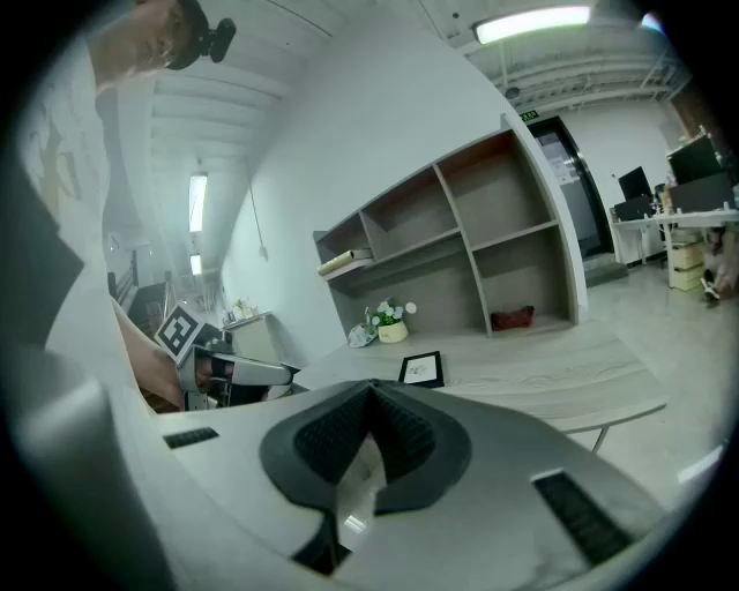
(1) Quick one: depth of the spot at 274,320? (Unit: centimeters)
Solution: From where the picture was taken, the spot at 274,320 is about 175.9 cm away.
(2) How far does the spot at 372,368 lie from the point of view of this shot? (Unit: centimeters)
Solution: The depth of the spot at 372,368 is 55.1 cm.
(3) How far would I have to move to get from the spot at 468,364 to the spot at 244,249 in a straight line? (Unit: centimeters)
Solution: The segment joining the spot at 468,364 and the spot at 244,249 has a length of 254.5 cm.
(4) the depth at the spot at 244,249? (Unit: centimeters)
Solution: The camera sees the spot at 244,249 at a depth of 193.9 cm.
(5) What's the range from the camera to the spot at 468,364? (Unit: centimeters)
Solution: Seen from the camera, the spot at 468,364 lies at a depth of 39.3 cm.
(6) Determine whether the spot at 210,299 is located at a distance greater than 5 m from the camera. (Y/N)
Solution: N.
